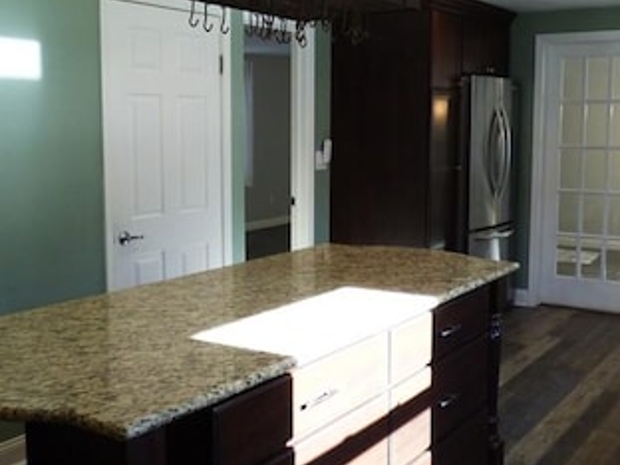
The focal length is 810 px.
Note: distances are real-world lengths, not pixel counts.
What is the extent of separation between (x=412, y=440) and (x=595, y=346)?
2925 mm

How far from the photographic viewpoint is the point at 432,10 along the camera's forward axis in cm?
498

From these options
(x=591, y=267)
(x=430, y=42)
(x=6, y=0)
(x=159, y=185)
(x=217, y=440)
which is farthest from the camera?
(x=591, y=267)

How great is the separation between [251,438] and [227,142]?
101 inches

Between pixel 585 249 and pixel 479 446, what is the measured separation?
329 centimetres

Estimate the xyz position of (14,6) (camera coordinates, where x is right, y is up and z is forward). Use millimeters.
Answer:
(-1159, 888, 3179)

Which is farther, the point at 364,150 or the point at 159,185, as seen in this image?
the point at 364,150

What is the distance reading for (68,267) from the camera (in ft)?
11.4

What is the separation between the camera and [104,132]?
3.57 m

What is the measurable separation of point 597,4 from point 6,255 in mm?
4234

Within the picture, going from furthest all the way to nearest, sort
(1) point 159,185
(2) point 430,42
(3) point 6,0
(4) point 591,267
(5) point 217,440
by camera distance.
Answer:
(4) point 591,267, (2) point 430,42, (1) point 159,185, (3) point 6,0, (5) point 217,440

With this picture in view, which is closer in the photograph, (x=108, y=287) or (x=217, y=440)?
(x=217, y=440)

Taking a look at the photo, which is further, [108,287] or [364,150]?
[364,150]

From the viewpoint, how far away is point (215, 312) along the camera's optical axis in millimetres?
2325

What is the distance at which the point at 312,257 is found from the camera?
320cm

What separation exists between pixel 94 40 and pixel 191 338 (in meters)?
1.91

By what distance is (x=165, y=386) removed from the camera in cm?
170

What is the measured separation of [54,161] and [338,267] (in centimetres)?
130

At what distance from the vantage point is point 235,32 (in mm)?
4190

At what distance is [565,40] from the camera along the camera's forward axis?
5.75 meters

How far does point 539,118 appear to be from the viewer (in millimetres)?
5925

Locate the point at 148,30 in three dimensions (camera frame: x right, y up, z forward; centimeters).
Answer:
(-75, 93, 372)

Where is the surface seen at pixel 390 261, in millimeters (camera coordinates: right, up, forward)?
(311, -109, 3109)
